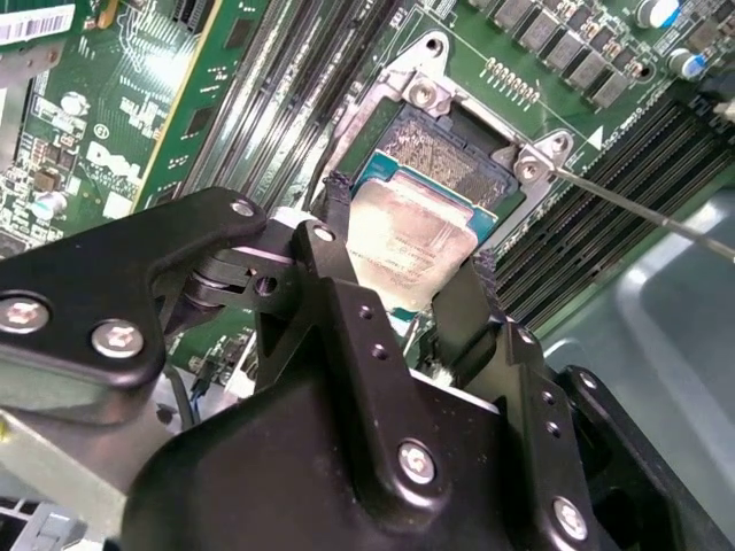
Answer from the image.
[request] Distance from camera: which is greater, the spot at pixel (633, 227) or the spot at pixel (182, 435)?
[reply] the spot at pixel (633, 227)
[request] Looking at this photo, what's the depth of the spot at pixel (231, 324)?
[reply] about 21.4 cm
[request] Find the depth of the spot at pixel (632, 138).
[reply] about 15.4 cm
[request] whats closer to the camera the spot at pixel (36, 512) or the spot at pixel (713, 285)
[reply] the spot at pixel (713, 285)
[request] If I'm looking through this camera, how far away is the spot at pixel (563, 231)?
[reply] about 17.8 cm
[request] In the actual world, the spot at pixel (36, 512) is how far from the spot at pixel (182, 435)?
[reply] about 21.7 cm
